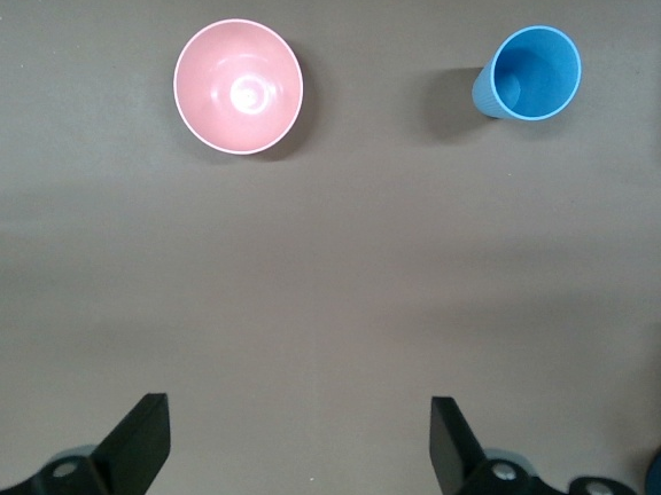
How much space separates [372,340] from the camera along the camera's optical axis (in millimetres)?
562

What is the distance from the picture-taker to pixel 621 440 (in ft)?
1.898

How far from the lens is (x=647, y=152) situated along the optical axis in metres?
0.510

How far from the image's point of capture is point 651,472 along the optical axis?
0.577m

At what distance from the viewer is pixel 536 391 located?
0.569 metres

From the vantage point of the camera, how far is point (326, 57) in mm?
502

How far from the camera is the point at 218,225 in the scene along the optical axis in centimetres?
54.1

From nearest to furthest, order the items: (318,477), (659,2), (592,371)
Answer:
(659,2) < (592,371) < (318,477)

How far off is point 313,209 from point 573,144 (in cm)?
31.2

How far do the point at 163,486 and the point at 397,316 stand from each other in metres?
0.401

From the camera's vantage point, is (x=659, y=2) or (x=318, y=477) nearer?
(x=659, y=2)

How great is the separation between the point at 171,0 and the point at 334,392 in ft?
1.669

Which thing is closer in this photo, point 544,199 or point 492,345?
point 544,199

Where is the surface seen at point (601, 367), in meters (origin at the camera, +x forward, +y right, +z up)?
(0.560, 0.346, -0.153)

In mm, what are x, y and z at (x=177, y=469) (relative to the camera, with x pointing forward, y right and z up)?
(605, -209, -303)

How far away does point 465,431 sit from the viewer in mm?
123

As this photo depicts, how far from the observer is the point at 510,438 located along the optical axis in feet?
1.911

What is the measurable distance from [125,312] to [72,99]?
0.869ft

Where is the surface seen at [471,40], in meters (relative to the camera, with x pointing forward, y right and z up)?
(0.494, 0.158, 0.233)

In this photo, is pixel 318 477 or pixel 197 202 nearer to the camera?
pixel 197 202

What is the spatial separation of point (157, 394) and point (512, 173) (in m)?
0.481

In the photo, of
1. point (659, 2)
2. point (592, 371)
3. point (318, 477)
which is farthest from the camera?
point (318, 477)

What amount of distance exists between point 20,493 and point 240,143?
1.400ft
